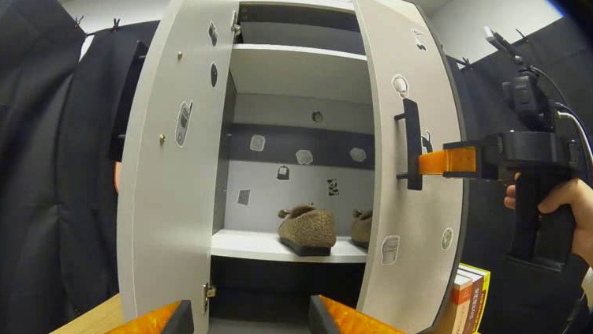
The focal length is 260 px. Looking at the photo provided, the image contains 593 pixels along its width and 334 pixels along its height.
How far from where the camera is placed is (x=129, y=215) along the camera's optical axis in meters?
0.171

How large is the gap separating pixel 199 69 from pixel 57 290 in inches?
44.29

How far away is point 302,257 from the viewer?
459mm

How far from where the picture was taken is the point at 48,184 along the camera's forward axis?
62.3 centimetres

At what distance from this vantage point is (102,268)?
807mm

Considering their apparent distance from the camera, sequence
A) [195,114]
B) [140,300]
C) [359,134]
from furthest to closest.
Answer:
1. [359,134]
2. [195,114]
3. [140,300]

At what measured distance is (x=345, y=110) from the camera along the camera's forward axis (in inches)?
30.61

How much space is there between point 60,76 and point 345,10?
3.889 ft

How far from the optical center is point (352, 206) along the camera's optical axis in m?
0.756

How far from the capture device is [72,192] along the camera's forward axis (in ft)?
2.410

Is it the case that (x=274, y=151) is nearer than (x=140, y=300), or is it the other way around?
(x=140, y=300)

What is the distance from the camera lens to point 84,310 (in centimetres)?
65.3

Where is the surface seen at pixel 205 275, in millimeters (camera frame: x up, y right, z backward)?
(-230, -165, -409)

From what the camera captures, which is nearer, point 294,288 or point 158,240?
point 158,240

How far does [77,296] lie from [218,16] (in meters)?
1.279

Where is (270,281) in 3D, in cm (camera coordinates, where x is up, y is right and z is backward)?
(-38.2, -6.7, -67.2)

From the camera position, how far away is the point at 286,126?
0.752m

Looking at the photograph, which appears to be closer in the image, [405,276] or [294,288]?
[405,276]

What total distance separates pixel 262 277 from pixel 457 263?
534mm

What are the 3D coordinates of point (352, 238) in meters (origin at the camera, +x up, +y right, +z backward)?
(-0.192, 0.142, -0.580)

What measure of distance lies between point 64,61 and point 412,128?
4.542 ft

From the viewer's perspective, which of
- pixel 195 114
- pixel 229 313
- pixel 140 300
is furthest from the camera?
pixel 229 313

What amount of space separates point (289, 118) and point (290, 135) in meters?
0.058
